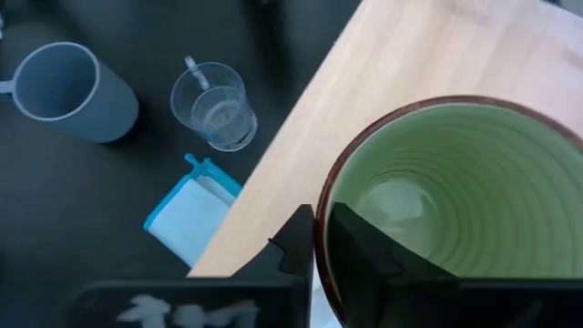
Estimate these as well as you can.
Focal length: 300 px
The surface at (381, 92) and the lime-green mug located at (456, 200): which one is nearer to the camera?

The lime-green mug located at (456, 200).

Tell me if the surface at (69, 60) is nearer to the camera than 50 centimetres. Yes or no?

Yes.

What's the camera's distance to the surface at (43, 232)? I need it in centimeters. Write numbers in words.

Thirty-four centimetres.

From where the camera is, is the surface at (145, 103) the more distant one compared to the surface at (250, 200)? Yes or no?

Yes.

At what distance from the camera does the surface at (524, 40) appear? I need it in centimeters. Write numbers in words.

Twenty-one centimetres.

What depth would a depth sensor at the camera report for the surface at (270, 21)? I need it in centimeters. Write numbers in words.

Thirty-nine centimetres.

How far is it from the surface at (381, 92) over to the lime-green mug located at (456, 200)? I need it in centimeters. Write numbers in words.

Ten centimetres.

